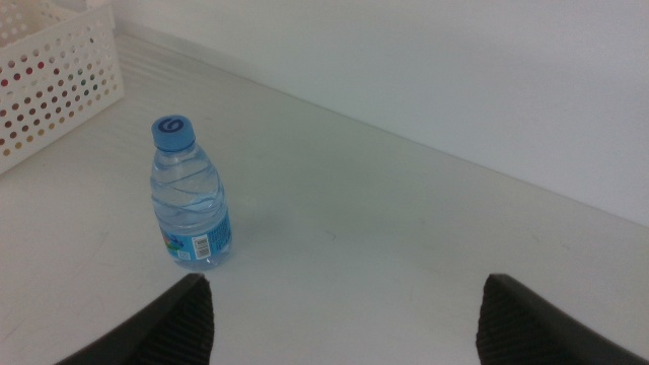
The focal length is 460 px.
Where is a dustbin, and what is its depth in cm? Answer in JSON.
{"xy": [51, 82], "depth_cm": 54.8}
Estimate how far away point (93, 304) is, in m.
0.444
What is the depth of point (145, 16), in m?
0.783
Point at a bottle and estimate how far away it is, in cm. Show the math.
Location: (190, 198)
Opposite edges: (152, 200), (221, 183)
Apparent span = sqrt((221 - 152)^2 + (200 - 183)^2) = 71 px
True span: about 6.1 cm
Depth = focal length * true span / apparent span = 460 * 6.1 / 71 = 39.5 cm
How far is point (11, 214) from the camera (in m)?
0.522
